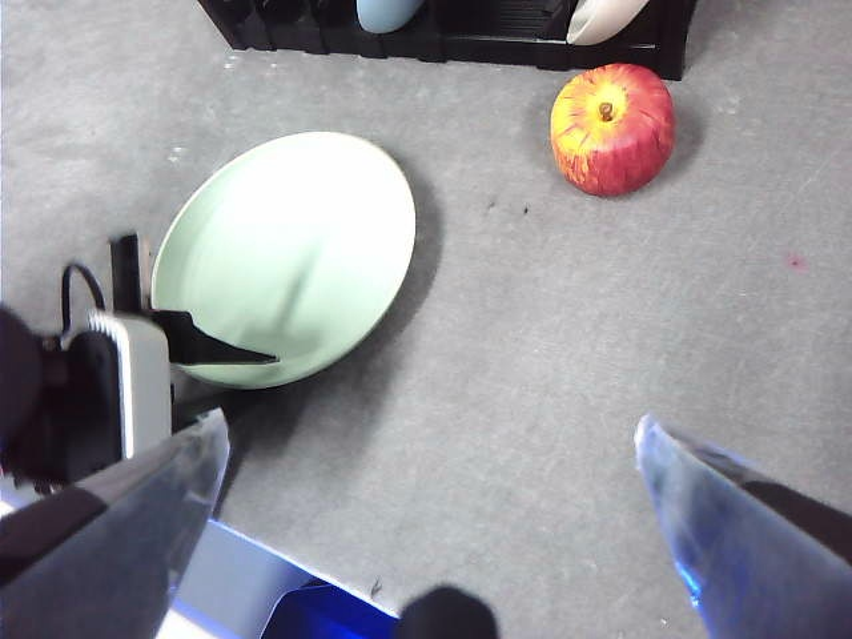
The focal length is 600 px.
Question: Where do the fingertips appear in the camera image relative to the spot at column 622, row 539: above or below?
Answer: above

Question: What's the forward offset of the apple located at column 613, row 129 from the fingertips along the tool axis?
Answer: 232 mm

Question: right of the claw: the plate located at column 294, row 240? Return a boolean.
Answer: false

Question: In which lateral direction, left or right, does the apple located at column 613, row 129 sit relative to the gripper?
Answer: right

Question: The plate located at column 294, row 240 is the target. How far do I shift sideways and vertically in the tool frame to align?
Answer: left: 104 mm, down: 35 mm

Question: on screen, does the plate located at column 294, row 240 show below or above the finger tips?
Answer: above

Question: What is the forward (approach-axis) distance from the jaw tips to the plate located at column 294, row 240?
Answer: 320 mm

